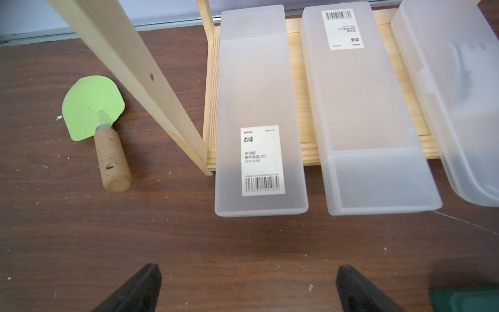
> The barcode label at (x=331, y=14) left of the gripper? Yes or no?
no
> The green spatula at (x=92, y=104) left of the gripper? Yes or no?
yes
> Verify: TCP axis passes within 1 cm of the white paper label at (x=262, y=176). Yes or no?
no
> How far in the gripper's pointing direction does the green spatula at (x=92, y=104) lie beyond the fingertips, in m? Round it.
0.18 m
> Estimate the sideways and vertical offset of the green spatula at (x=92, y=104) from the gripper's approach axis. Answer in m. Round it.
left 0.20 m and up 0.05 m
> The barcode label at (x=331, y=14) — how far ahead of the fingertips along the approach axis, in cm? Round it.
17 cm
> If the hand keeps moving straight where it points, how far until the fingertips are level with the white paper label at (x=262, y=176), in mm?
55 mm
